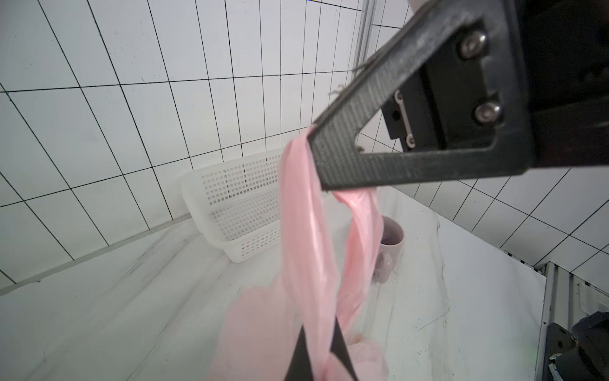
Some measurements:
- What depth does the camera see the spot at (90,87) at? (Unit: mm) Tell me briefly.
- It's 363 mm away.
- Along the viewing direction, how far away is the spot at (62,172)? (Unit: mm) Tell me briefly.
- Maybe 388 mm.
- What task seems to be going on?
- Lifting a pink plastic bag
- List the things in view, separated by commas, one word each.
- basket, mug, bag, gripper, tiles, table
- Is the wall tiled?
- Yes, the wall is covered in white tiles.
- I'd like the distance from the camera to the white basket located at (237,211). (Unit: mm) Tell me briefly.
- Roughly 572 mm.
